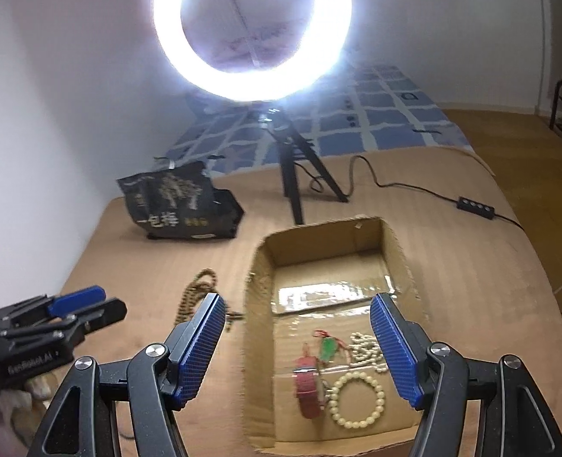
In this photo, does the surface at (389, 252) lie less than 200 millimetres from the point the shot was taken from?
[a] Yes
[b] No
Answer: [b]
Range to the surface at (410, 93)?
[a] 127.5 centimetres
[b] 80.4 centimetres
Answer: [b]
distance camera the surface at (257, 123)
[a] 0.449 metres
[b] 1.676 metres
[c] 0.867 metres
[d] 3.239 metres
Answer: [c]
